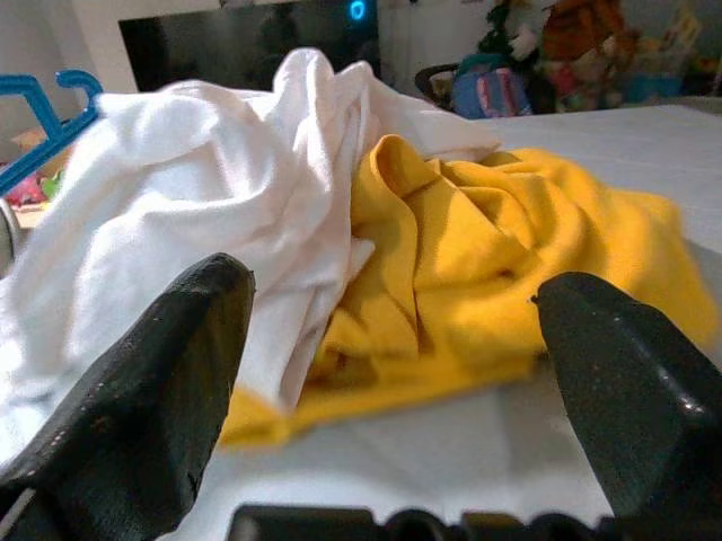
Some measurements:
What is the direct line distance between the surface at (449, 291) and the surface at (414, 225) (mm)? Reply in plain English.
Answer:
Estimated: 34 mm.
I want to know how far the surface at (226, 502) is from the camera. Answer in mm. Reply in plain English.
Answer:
The surface at (226, 502) sits about 172 mm away.
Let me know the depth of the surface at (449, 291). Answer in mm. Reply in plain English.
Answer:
About 195 mm.
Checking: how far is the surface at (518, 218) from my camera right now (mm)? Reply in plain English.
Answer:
Maybe 200 mm.
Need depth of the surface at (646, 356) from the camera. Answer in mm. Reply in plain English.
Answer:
The surface at (646, 356) sits about 68 mm away.
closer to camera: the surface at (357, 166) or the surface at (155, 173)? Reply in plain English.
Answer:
I'd say the surface at (155, 173).
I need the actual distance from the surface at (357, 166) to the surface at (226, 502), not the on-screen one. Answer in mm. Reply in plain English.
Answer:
Around 151 mm.
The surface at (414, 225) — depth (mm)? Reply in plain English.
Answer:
Close to 206 mm.
